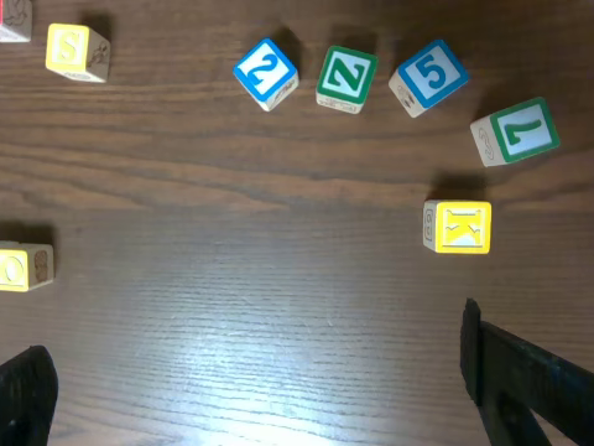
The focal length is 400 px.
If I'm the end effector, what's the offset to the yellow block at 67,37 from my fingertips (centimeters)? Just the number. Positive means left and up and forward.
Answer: (12.1, 7.2, 22.0)
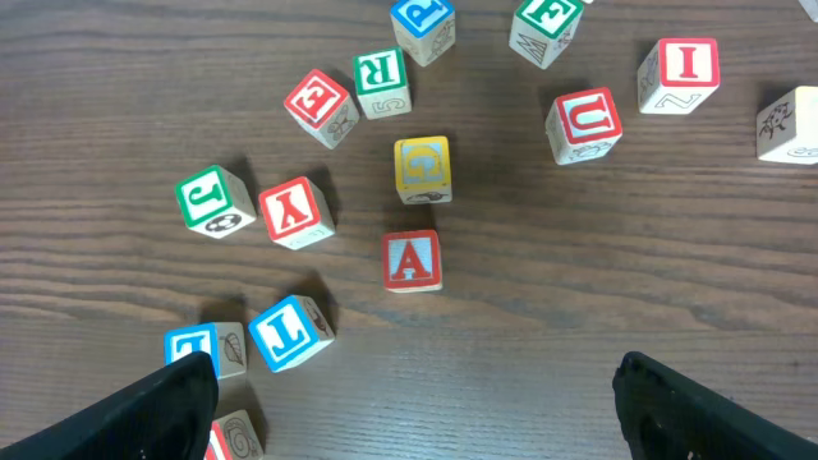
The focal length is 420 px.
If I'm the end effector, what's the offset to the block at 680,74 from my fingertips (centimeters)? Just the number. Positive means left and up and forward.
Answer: (-14.6, 5.0, 16.8)
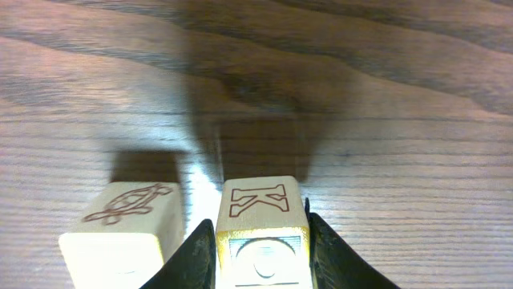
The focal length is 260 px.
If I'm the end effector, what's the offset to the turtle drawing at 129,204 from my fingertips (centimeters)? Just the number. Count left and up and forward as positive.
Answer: (4.5, 1.2, 0.4)
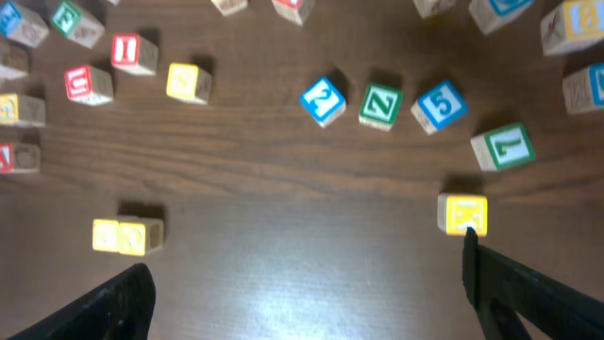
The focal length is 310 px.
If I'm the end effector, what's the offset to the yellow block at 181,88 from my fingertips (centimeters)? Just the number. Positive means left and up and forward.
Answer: (11.3, 2.0, 22.2)
